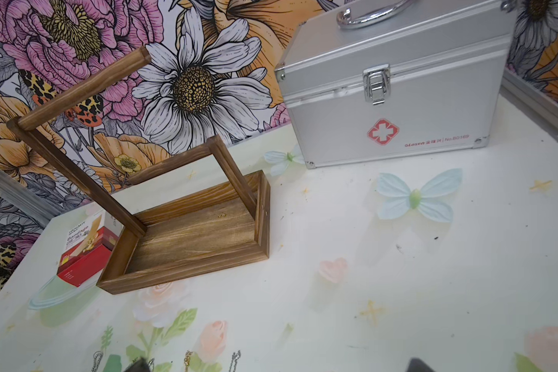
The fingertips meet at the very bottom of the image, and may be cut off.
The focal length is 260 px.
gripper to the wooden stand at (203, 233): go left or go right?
Left
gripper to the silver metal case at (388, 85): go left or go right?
Right
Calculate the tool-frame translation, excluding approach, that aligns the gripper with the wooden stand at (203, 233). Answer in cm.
13.0 cm left, then 12.5 cm down
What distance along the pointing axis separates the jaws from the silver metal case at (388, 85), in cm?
About 29.3 cm
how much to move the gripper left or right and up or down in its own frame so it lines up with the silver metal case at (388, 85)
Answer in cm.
13.6 cm right, then 8.9 cm up
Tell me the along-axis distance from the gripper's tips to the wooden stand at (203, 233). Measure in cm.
About 32.7 cm
